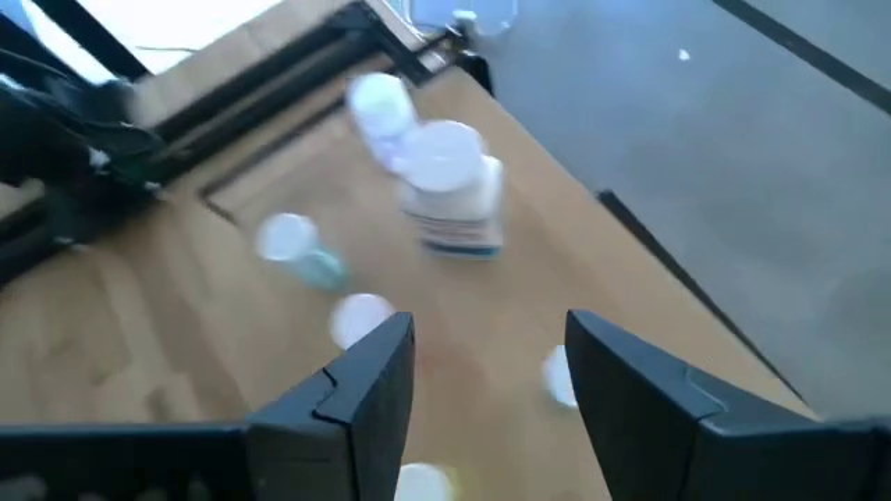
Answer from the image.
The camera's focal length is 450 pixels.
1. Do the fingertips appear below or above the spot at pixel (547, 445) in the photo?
Above
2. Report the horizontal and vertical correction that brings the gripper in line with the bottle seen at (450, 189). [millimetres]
Left by 12 mm / up by 11 mm
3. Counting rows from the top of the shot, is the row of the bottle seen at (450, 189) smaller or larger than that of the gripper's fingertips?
Smaller
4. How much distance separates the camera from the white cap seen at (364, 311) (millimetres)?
204 mm
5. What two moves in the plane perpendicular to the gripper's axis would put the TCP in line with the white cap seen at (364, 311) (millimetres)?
Left by 52 mm / down by 42 mm
